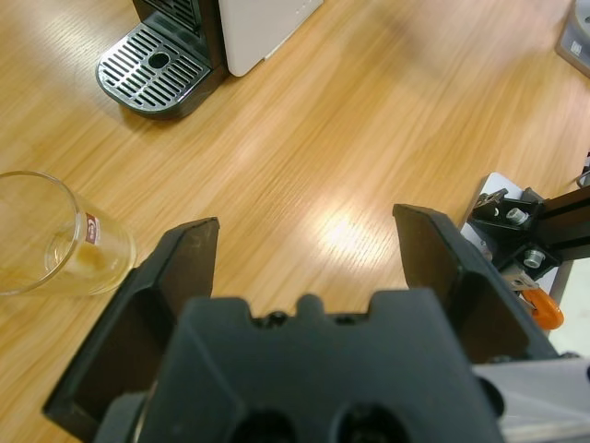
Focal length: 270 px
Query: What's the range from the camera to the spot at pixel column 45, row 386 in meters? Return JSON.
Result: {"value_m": 0.197}
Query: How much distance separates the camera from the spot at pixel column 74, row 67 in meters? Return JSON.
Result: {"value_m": 0.255}
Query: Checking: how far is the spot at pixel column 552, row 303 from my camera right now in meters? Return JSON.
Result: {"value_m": 0.247}
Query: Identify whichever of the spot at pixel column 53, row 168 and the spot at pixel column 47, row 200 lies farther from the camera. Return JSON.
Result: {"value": "spot at pixel column 53, row 168"}
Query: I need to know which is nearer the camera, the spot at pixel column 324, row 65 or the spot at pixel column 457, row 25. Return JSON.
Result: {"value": "spot at pixel column 324, row 65"}
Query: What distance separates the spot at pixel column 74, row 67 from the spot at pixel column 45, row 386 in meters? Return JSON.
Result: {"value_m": 0.281}
